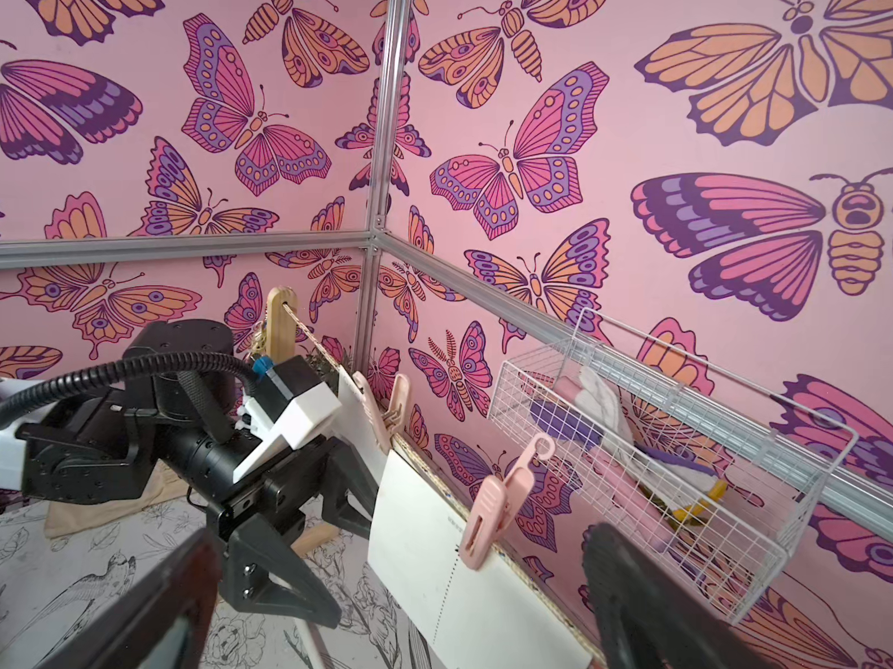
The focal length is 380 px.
Give me the fingertip distance to the pink clothespin at [500, 499]. Measure in millimetres. Just the number.
Answer:
109
